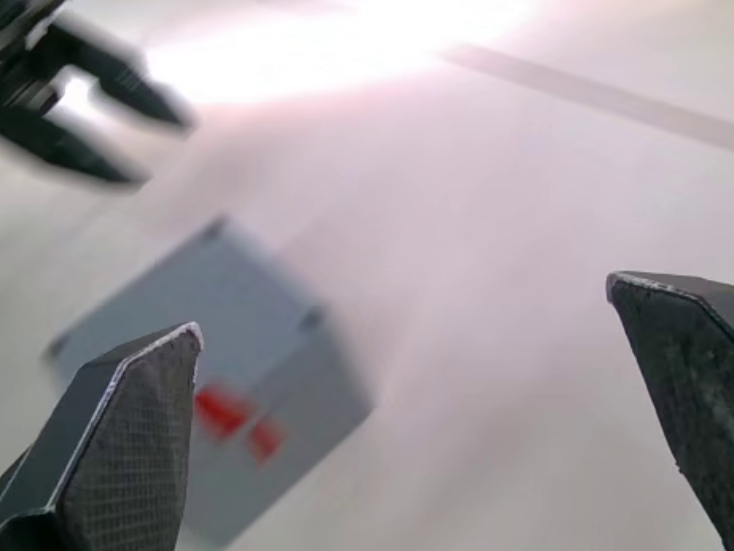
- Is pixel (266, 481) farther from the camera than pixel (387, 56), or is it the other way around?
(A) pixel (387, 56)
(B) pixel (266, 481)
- A
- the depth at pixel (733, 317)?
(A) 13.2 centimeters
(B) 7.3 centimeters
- B
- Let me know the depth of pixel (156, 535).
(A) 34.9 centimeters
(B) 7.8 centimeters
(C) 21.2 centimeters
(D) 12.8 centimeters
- B
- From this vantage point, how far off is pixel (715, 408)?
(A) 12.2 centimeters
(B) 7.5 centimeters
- B
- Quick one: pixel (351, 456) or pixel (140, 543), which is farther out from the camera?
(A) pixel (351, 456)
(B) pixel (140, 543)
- A
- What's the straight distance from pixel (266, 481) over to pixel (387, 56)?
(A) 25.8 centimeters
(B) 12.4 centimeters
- A
